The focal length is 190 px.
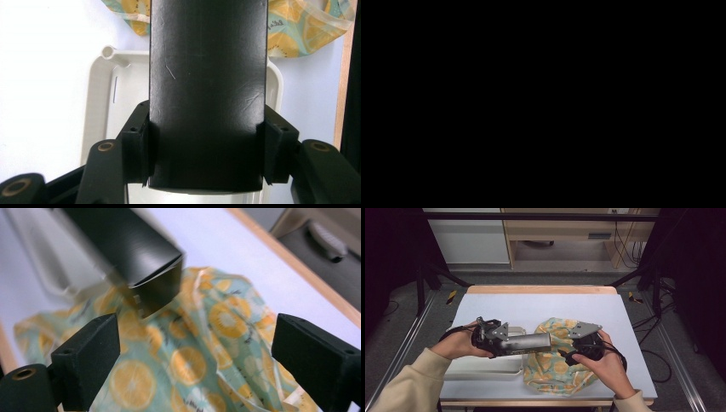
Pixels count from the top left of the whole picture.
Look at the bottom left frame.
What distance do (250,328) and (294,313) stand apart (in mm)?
177

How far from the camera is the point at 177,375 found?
0.242m

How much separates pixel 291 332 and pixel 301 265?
0.451m

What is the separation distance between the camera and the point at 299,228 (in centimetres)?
159.5

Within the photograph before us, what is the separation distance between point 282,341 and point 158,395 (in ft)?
0.465

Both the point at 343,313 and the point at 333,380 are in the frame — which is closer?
the point at 333,380

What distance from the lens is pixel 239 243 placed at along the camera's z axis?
0.411m

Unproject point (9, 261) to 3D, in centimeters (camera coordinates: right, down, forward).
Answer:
(-25.5, -7.4, 27.4)

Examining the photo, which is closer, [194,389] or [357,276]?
[194,389]

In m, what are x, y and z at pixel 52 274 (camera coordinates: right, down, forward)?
(-0.192, -0.054, 0.276)

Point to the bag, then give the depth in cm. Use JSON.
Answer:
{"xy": [200, 352], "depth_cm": 26.4}

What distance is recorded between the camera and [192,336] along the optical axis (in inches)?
10.80

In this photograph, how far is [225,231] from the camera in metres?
0.421

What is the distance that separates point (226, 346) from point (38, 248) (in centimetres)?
32.7

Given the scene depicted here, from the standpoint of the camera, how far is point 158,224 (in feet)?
1.141

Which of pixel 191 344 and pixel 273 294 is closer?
pixel 191 344

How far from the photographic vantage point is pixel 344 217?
3.483 feet

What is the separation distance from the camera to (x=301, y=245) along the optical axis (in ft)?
4.812
